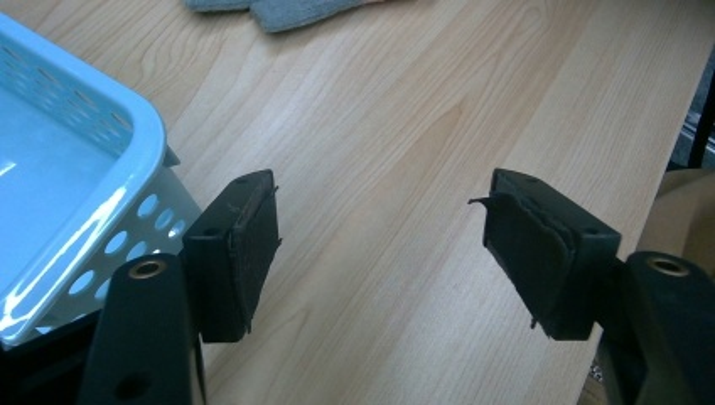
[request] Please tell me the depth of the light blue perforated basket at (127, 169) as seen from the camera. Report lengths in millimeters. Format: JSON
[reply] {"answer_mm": 97}
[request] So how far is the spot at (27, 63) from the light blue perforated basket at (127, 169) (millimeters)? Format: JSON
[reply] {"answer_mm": 65}
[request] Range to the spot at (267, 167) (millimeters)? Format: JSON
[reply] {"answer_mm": 191}
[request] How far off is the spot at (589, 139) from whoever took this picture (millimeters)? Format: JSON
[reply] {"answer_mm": 218}
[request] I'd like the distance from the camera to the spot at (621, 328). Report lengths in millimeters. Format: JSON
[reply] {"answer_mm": 67}
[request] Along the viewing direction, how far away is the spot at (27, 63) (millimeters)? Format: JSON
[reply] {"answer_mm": 121}
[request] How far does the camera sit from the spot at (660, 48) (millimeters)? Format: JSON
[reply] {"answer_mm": 251}
